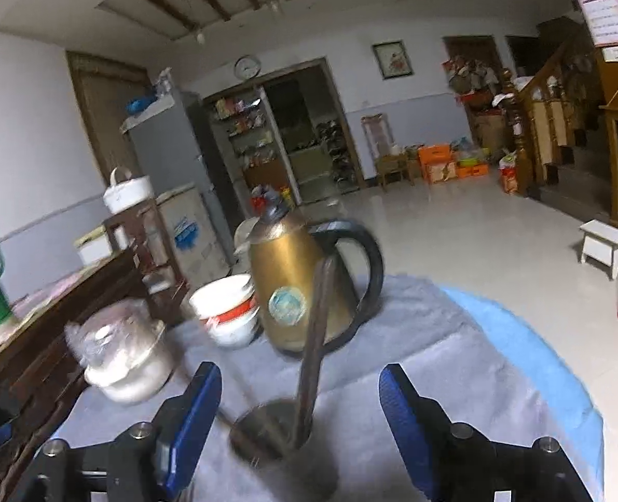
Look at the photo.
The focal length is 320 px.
The camera sees the bagged pot at (131, 359) at a depth of 449 millimetres.
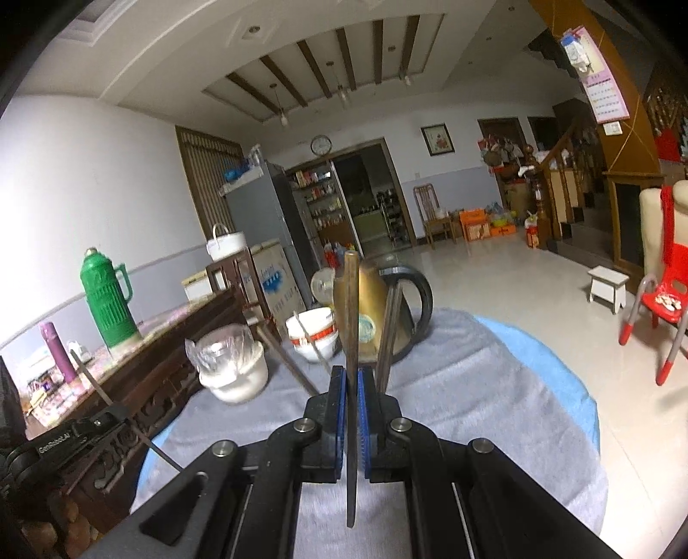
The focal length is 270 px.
The camera sees the surface at (377, 281) at a depth of 510 millimetres.
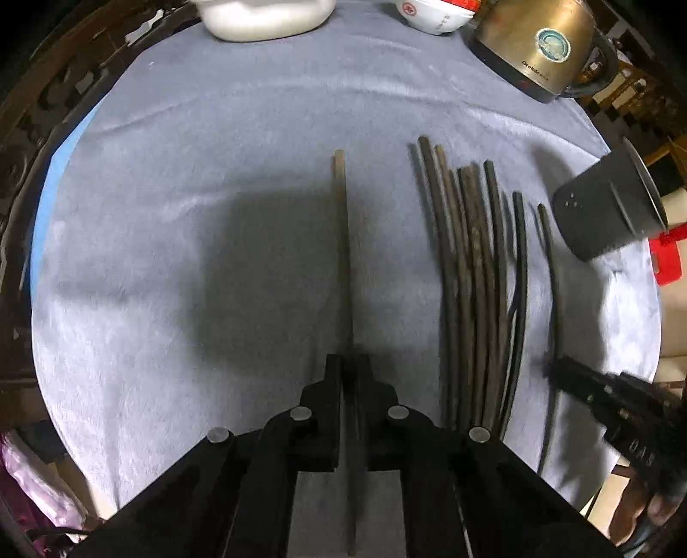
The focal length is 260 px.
The camera sees the dark chopstick at (342, 241) at a depth of 138 millimetres.
